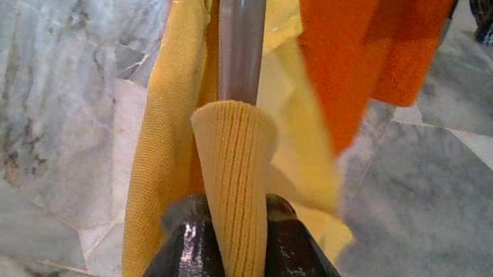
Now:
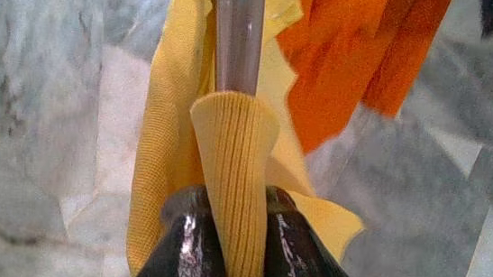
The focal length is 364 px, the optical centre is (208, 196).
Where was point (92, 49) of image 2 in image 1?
[105, 85]
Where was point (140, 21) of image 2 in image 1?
[149, 53]
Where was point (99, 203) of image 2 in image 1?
[116, 234]
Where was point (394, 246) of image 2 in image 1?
[422, 262]
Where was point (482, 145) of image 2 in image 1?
out of view
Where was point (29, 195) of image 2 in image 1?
[51, 230]
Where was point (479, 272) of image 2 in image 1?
out of view
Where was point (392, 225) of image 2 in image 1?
[418, 239]
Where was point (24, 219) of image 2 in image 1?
[48, 253]
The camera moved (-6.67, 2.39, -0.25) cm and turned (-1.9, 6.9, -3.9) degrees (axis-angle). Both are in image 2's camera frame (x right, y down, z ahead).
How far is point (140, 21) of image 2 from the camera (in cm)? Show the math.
Same point in image 1: (149, 53)
Lens distortion: small
Corrected for the turn = (149, 53) rotated by (1.9, -6.9, 3.9) degrees = (113, 30)
Shift in x = 113 - 140 = -27 px
Pixels from centre = 113 - 208 = -95 px
Depth = (focal length * move right - pixels from centre * move ahead) / shift = (364 * (-6.67) - (-95) * (-0.25)) / (-27) = (-2427.88 - 23.75) / (-27) = -2451.63 / (-27) = 90.8 cm
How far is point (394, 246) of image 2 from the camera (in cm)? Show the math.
Same point in image 1: (422, 262)
Lens distortion: small
Corrected for the turn = (422, 262) rotated by (1.9, -6.9, 3.9) degrees = (362, 258)
Shift in x = 362 - 394 = -32 px
Pixels from centre = 362 - 208 = 154 px
Depth = (focal length * move right - pixels from centre * move ahead) / shift = (364 * (-6.67) - 154 * (-0.25)) / (-32) = (-2427.88 - (-38.5)) / (-32) = -2389.38 / (-32) = 74.7 cm
